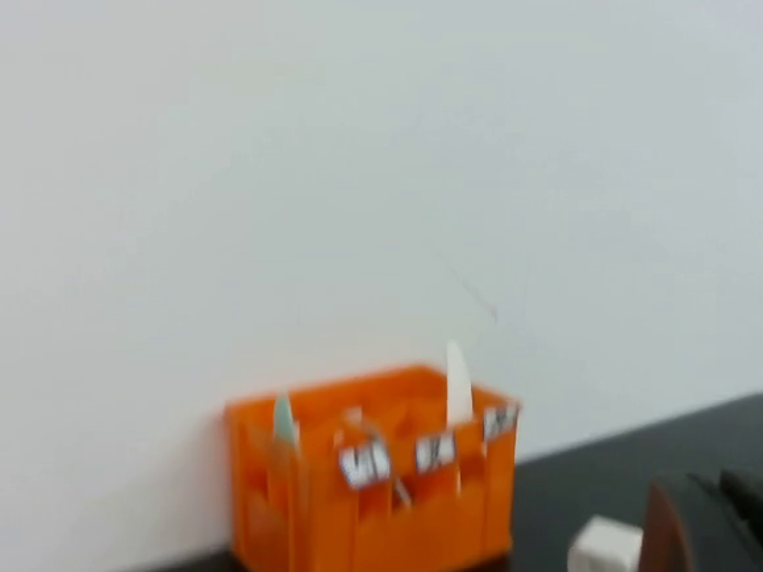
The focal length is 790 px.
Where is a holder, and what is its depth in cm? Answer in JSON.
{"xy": [372, 538], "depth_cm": 55.7}
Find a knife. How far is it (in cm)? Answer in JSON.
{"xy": [458, 383], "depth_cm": 62.4}
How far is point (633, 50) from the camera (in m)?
0.745
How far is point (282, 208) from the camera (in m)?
0.601
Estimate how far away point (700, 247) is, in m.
0.863
